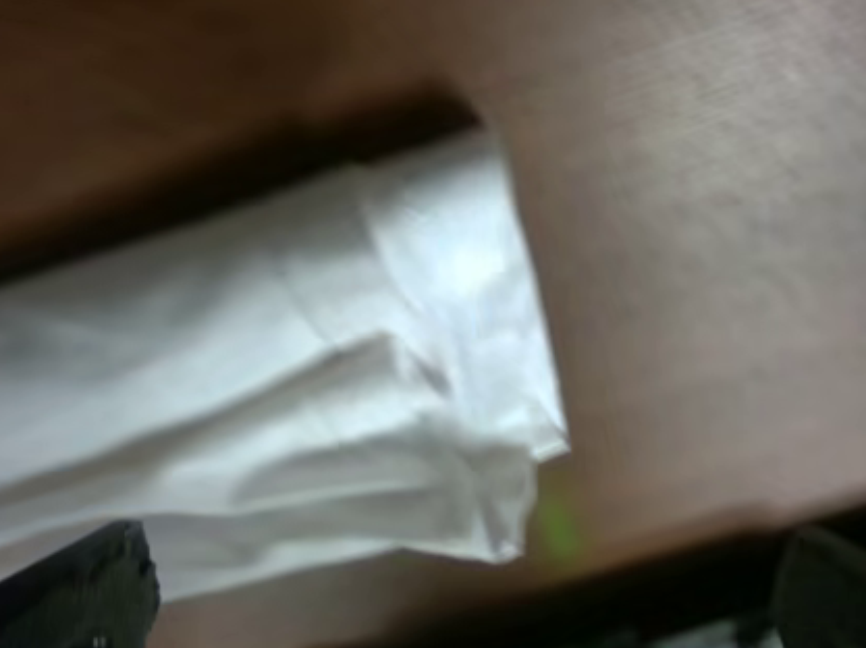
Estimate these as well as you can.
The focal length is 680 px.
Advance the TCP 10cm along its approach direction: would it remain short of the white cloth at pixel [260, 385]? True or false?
False
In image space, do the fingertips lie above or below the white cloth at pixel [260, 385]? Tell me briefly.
The fingertips appear below the white cloth at pixel [260, 385] in the picture.
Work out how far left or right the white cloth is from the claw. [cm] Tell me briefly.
Looks like 4.6cm left.
